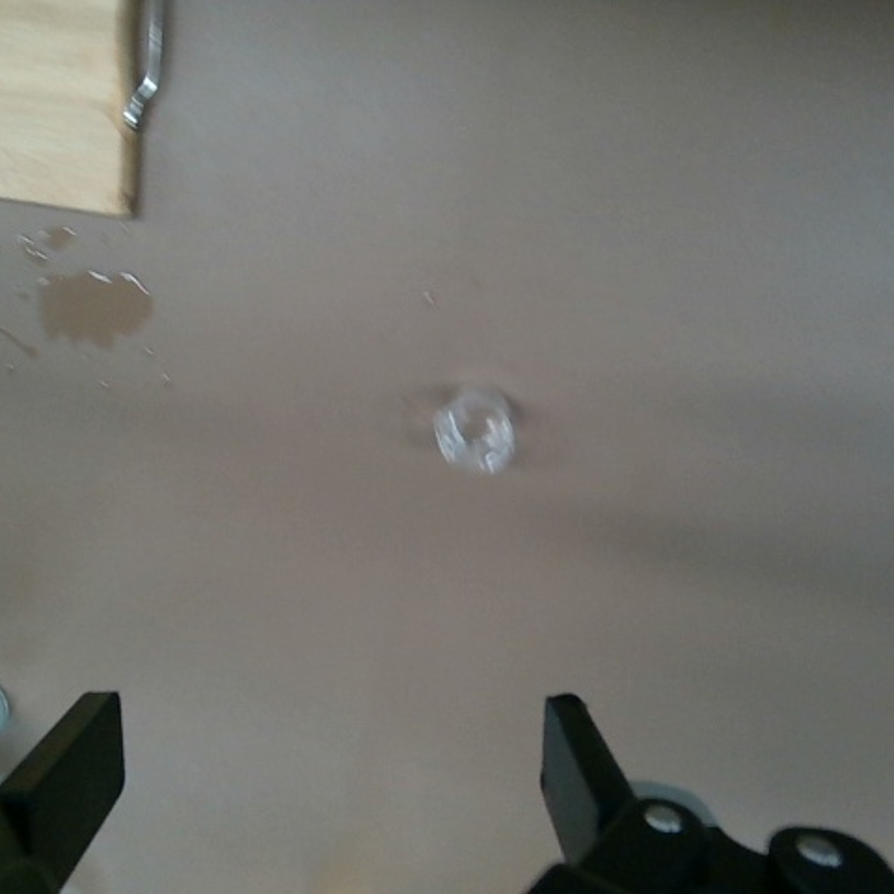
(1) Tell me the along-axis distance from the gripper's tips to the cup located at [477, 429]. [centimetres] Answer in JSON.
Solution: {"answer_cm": 36.7}
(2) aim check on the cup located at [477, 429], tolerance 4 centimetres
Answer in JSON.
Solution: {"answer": false}
